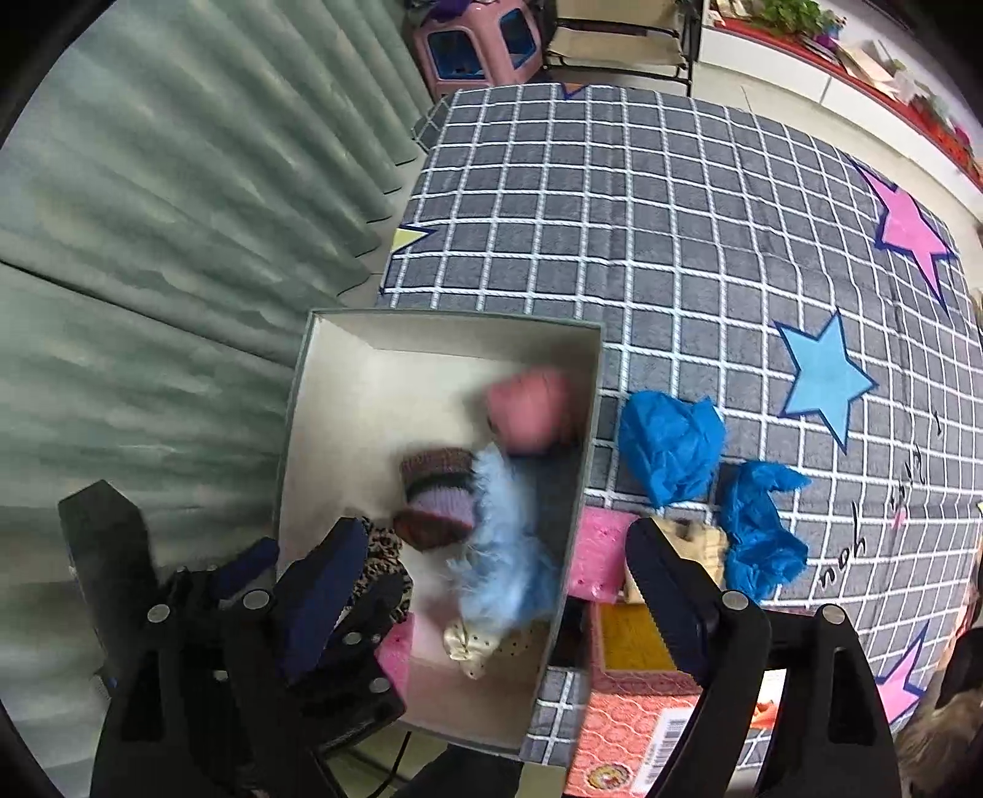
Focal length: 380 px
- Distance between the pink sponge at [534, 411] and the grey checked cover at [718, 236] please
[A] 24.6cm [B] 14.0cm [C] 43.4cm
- A
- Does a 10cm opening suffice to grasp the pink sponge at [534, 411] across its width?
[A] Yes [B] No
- A
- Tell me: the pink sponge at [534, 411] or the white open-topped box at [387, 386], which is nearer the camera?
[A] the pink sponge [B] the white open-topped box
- A
